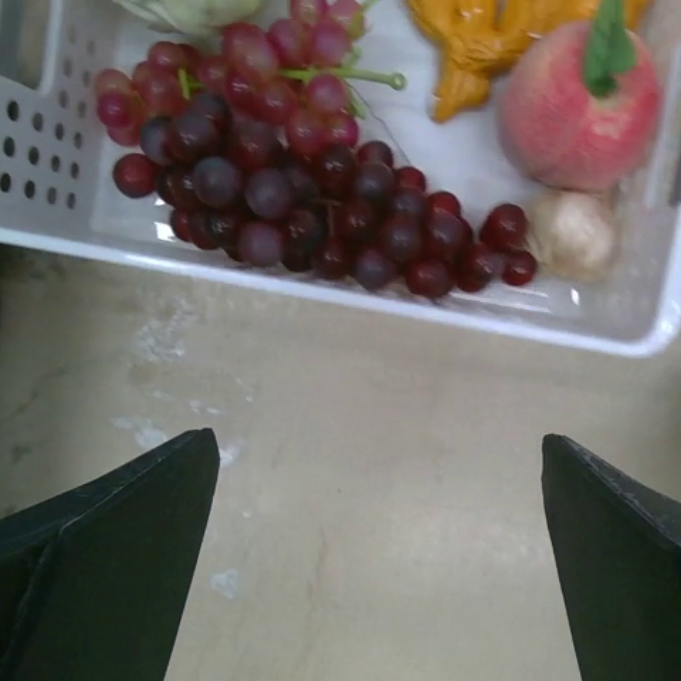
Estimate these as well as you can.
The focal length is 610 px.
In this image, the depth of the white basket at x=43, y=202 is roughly twenty-seven centimetres.
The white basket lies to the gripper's left.
